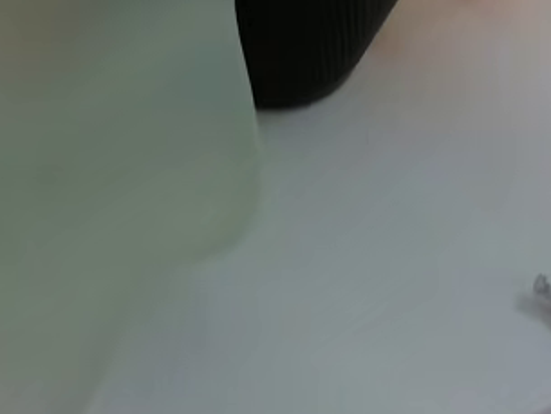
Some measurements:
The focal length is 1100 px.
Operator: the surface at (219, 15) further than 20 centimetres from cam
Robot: Yep
